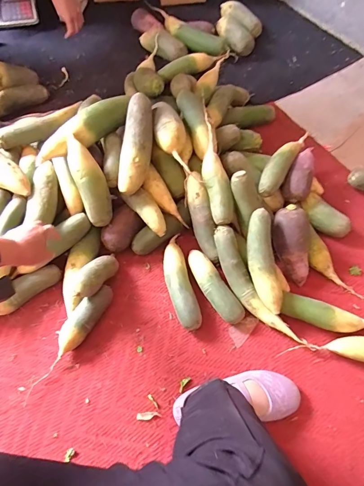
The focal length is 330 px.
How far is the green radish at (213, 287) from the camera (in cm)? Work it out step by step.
Endpoints: (189, 252), (238, 322)
Physical size ≈ 19.2 cm
Size in pixels = √((238 − 189)² + (322 − 252)²) = 85 px
Distance from the camera = focal length × physical size / size in pixels = 330 × 19.2 / 85 = 74.5 cm
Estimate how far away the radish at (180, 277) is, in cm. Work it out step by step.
Endpoints: (168, 242), (195, 330)
Physical size ≈ 20.6 cm
Size in pixels = √((195 − 168)² + (330 − 242)²) = 92 px
Distance from the camera = focal length × physical size / size in pixels = 330 × 20.6 / 92 = 73.9 cm
